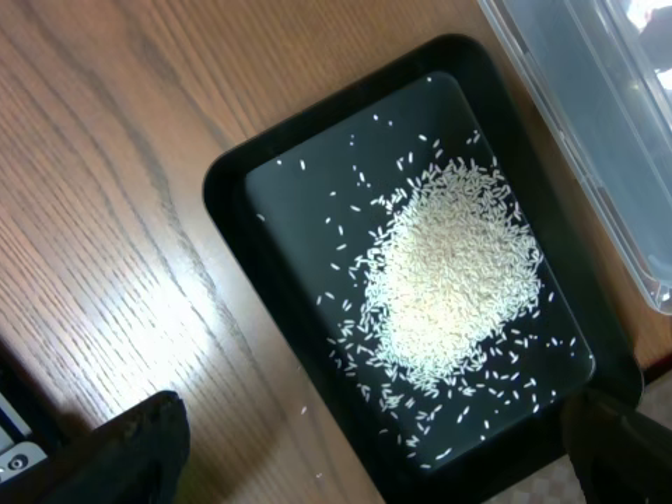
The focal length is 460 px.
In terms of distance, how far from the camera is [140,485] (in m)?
0.09

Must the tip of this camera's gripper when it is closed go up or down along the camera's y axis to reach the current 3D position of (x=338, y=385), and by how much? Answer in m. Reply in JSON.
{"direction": "down", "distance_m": 0.059}

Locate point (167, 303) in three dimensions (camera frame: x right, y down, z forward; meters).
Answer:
(-0.112, 0.034, 0.313)

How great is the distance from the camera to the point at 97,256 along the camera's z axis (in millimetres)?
309

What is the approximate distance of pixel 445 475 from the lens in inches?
12.78

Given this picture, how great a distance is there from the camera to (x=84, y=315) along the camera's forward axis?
0.31m

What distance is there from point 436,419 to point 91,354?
0.788ft

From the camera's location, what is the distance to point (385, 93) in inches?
11.47

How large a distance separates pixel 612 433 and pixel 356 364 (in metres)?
0.25

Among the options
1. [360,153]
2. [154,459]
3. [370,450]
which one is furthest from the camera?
[370,450]

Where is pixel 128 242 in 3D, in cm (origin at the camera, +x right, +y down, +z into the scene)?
(-13.5, -0.6, 30.8)

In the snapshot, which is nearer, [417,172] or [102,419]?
[417,172]

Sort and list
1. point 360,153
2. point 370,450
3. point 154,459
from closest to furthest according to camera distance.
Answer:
point 154,459, point 360,153, point 370,450

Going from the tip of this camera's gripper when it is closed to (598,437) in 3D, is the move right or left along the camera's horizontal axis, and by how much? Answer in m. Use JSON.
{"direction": "right", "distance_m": 0.039}

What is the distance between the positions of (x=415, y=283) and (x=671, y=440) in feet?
0.81

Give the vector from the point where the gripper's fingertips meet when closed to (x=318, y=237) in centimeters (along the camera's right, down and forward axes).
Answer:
(-1.8, -4.4, 21.0)

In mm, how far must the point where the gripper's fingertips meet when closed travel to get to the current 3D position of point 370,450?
251

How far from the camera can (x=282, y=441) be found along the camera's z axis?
1.063ft

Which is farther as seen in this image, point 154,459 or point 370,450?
point 370,450

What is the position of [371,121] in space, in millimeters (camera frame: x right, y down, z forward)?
(24, -86, 297)

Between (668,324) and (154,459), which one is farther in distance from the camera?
(668,324)

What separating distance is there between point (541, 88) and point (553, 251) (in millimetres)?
110

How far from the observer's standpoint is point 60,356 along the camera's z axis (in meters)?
0.32

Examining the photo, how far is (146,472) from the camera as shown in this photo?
0.289 feet

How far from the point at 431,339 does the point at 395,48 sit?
197 mm

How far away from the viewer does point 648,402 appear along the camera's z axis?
1.055 ft

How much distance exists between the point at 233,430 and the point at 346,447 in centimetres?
8.1
